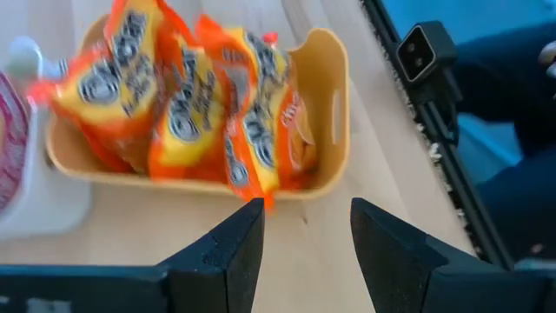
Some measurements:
the spot at (384, 259) z distance from camera	7.8 centimeters
the spot at (304, 148) z distance from camera	22.3 centimeters
the spot at (345, 265) z distance from camera	24.7 centimeters
the spot at (102, 136) z distance from camera	19.7 centimeters
